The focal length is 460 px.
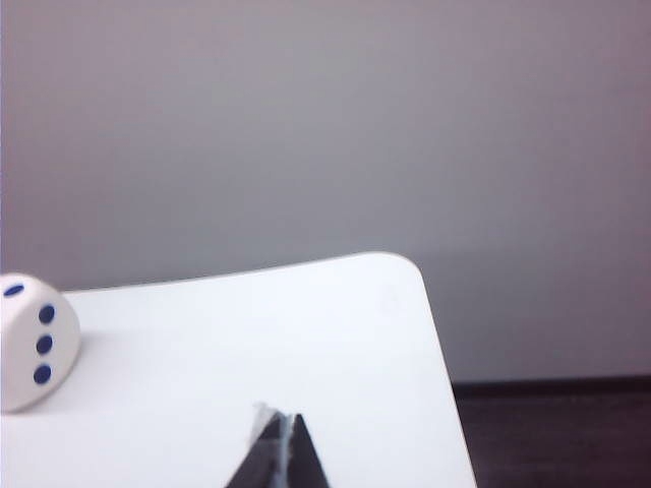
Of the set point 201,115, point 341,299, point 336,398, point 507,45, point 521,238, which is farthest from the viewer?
point 521,238

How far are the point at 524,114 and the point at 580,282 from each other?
39.5 cm

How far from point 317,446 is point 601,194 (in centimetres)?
72.5

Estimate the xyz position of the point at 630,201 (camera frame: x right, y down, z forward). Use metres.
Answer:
(0.529, -0.072, 0.823)

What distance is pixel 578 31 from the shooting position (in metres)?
0.667

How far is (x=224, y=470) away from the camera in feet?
1.048

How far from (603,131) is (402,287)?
0.520 metres

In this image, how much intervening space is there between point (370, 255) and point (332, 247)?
0.399m

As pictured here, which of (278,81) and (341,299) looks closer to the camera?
(341,299)

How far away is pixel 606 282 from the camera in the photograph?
3.061ft

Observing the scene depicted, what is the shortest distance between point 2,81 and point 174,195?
0.313m

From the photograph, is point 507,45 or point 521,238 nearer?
point 507,45

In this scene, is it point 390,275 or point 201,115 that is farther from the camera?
point 201,115

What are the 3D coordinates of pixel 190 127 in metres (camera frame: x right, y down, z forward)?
(-0.234, -0.192, 0.773)

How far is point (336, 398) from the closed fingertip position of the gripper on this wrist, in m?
0.278

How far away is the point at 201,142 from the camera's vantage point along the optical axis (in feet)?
2.587

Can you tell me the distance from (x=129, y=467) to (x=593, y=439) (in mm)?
1077

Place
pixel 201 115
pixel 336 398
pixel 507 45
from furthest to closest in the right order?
pixel 201 115 → pixel 507 45 → pixel 336 398

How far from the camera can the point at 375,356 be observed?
39.1 centimetres

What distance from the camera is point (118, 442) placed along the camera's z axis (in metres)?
0.345

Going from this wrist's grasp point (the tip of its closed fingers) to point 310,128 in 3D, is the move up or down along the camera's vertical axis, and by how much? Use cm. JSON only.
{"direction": "up", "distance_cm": 22.7}

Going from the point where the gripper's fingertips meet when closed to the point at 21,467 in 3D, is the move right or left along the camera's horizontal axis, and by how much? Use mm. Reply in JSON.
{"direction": "left", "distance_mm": 216}

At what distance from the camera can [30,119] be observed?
0.771 meters

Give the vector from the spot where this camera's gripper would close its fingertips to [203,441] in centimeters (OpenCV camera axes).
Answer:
(-8.4, 10.8, 24.4)

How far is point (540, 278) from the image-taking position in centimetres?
93.4

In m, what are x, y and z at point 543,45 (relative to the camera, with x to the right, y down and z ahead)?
(0.311, -0.289, 0.681)

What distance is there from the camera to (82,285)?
98.0 cm
